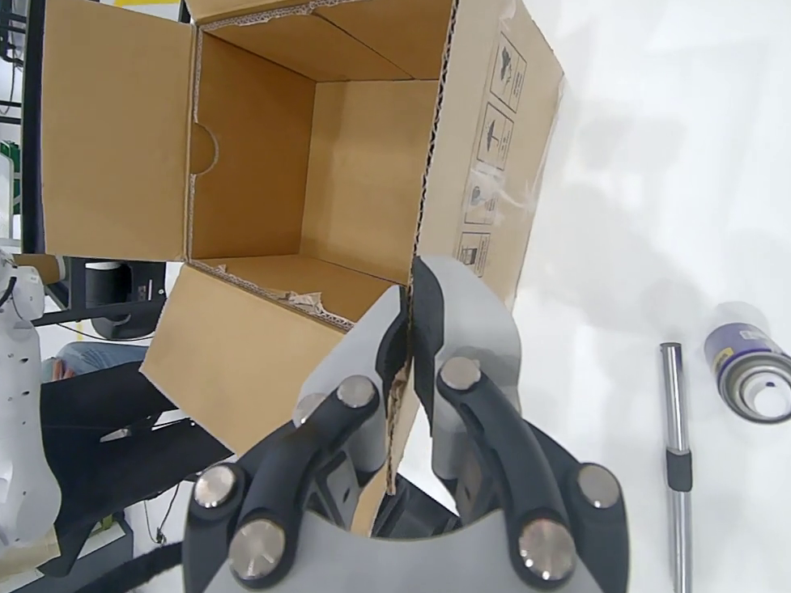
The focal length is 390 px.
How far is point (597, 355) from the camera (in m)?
0.346
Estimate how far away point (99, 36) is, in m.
0.316
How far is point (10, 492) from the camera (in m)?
0.491
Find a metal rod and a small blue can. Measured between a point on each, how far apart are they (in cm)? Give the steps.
Metal rod: pixel (674, 461), depth ≈ 30.3 cm
Small blue can: pixel (754, 372), depth ≈ 20.2 cm
Difference across the image ≈ 10.2 cm
Depth difference = 30.3 − 20.2 = 10.1 cm
Total distance = √(difference across the image² + depth difference²) = √(10.2² + 10.1²) = 14.4 cm
